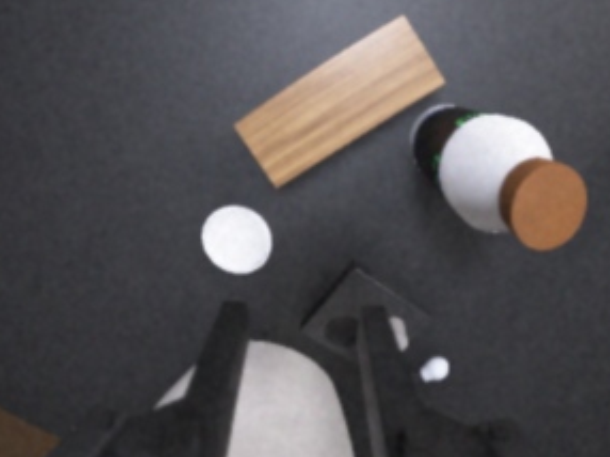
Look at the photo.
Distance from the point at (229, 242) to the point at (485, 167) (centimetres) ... 19.7
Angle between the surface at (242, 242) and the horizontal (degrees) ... 0
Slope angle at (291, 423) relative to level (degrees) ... 83
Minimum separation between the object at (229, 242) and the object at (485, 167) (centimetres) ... 11.0
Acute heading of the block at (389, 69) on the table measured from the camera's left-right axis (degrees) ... 34
